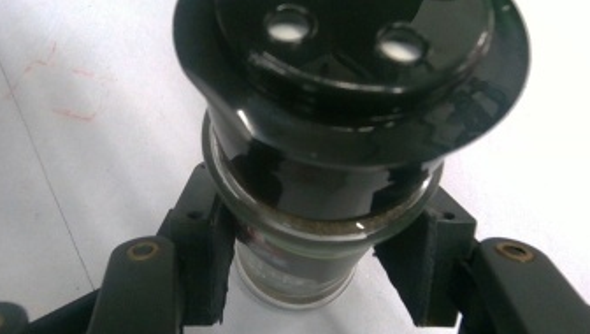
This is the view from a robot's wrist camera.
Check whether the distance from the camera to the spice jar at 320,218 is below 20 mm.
No.
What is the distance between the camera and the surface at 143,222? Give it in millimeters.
Around 136 mm.
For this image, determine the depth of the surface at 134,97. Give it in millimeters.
Around 162 mm.
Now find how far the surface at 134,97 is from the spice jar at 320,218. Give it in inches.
Around 5.3 in.
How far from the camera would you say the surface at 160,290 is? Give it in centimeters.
Around 5.4 cm.
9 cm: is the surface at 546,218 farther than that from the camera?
Yes.
